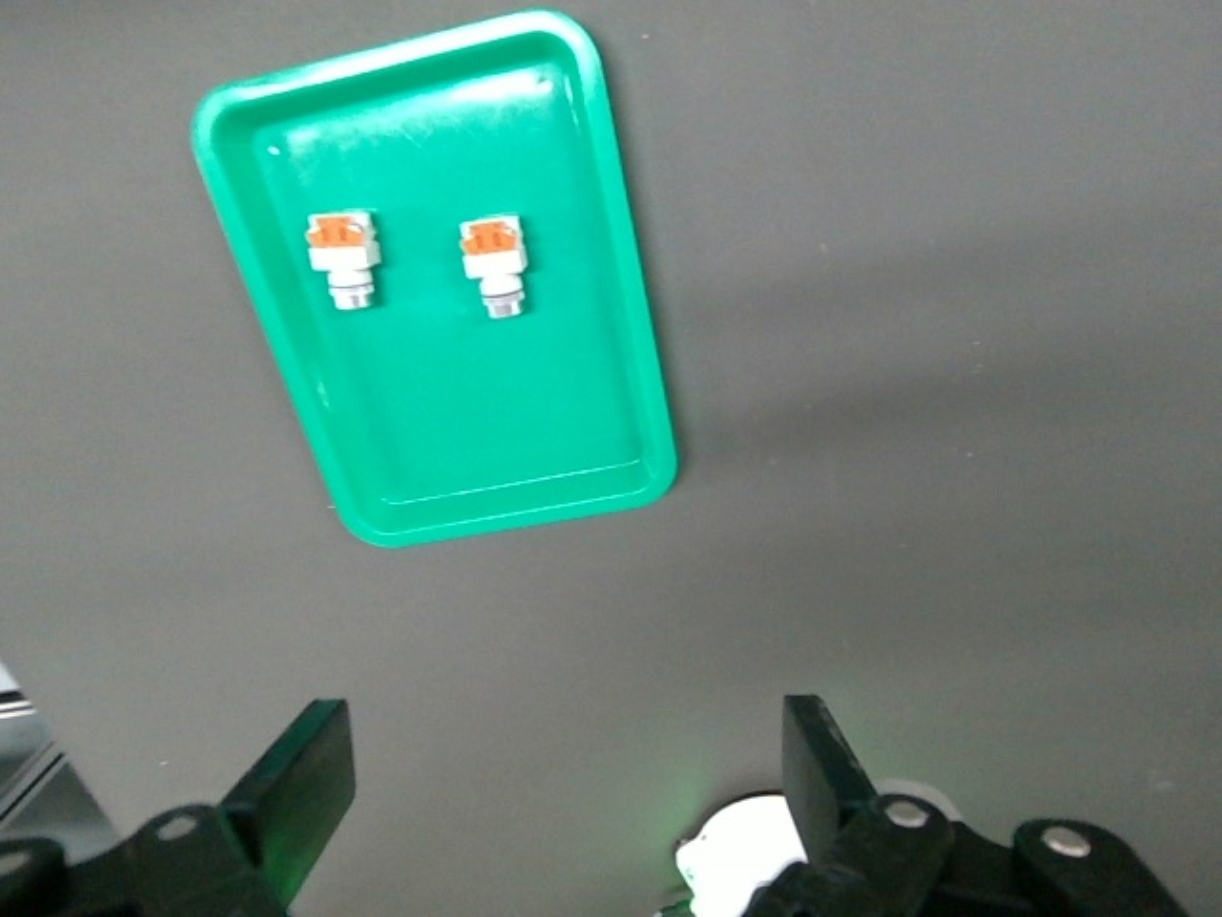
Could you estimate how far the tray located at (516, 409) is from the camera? I'd estimate 55.8 cm.
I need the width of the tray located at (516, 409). Somewhere near 26.3 cm.
